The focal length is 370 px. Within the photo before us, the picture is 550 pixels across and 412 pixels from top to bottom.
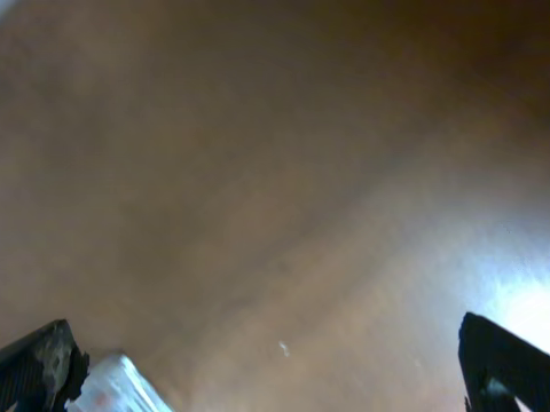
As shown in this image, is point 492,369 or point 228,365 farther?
point 228,365

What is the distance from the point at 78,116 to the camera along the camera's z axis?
14.85 inches

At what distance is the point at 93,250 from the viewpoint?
1.260 ft

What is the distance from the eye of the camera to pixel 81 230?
383 mm

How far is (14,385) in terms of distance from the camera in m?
0.067

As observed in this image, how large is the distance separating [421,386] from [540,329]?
124 millimetres

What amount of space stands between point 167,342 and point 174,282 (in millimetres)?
66

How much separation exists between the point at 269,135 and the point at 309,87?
2.37 inches

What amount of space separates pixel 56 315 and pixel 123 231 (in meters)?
0.123

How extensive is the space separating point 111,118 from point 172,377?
11.03 inches

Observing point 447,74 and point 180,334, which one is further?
point 180,334

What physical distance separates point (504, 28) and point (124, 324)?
1.551 feet

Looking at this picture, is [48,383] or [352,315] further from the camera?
[352,315]

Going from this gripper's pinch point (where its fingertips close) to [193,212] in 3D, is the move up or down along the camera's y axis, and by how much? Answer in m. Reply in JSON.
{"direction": "up", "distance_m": 0.028}

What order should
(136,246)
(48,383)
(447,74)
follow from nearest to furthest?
(48,383) → (447,74) → (136,246)

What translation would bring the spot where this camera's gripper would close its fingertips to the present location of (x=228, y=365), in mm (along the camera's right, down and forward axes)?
(-43, 132, 289)

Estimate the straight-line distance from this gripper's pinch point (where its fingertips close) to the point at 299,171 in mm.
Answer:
283

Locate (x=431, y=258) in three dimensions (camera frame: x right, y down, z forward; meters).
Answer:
(0.150, 0.050, 0.366)

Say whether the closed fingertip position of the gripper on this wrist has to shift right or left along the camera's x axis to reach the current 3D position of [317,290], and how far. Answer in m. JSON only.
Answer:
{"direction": "right", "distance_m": 0.048}

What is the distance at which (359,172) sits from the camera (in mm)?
365

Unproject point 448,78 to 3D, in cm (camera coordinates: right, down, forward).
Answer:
(16.2, -12.0, 35.6)

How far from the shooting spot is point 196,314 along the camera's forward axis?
382 millimetres

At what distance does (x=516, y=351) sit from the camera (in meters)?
0.078

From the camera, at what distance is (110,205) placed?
0.380 m

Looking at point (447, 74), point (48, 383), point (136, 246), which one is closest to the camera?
point (48, 383)

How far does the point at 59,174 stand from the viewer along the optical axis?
15.01 inches

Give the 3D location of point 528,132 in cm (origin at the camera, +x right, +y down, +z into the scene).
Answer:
(23.3, -6.8, 35.5)
